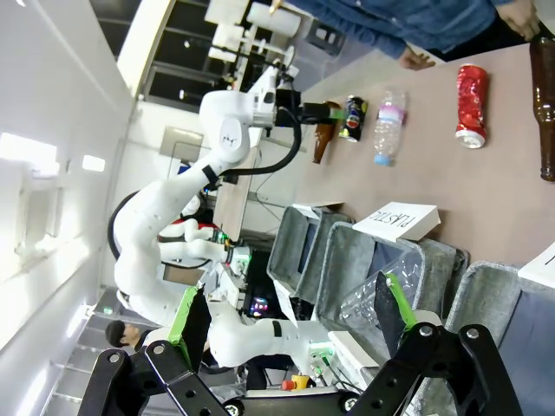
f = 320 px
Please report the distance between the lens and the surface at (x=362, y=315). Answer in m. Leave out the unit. 0.603
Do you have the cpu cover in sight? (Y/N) N.
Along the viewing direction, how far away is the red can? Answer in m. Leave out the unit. 0.379
